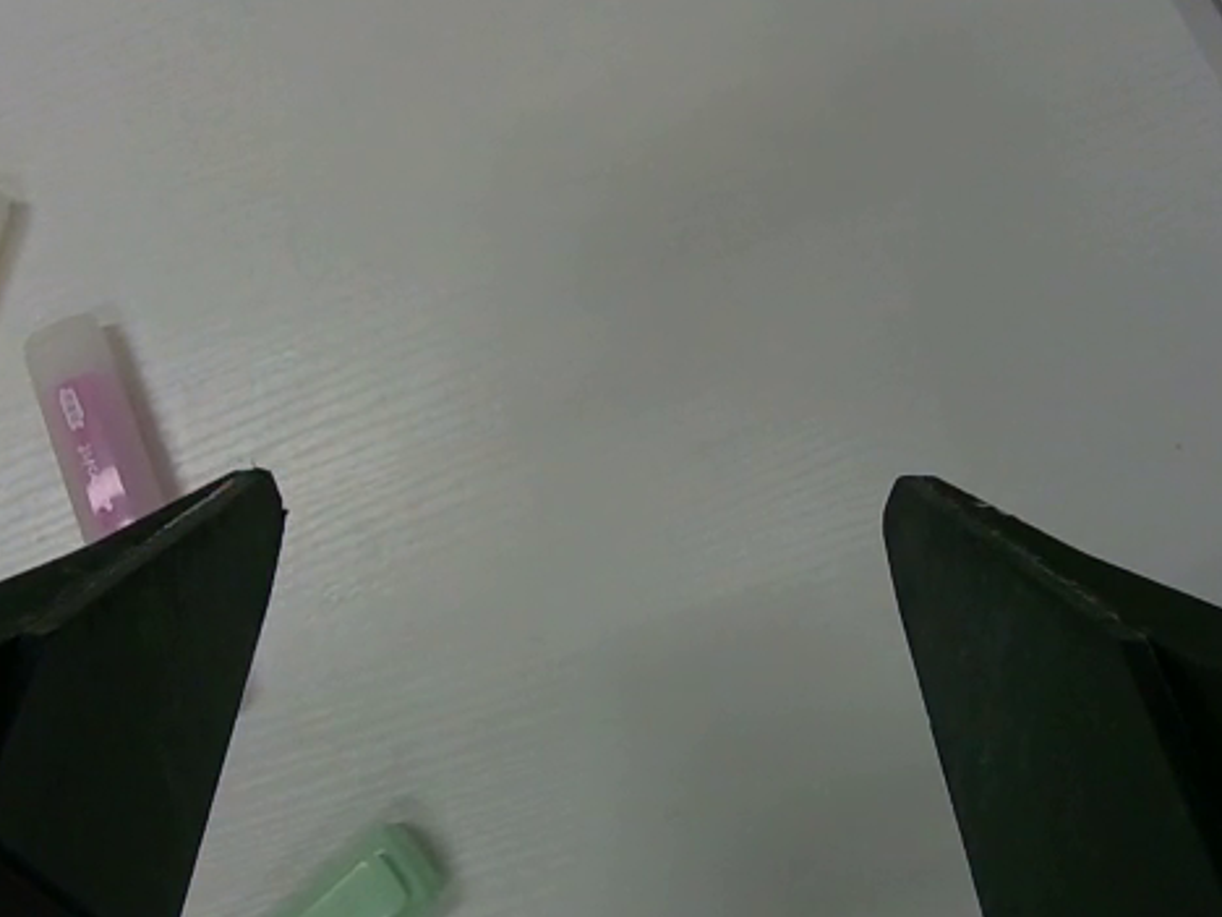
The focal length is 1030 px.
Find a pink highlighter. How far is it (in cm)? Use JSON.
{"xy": [90, 411], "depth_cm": 28.0}
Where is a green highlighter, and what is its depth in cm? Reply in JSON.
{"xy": [372, 900], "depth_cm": 24.1}
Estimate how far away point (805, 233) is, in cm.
28.5
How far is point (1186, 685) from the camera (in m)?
0.075
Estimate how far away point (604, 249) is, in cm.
29.0
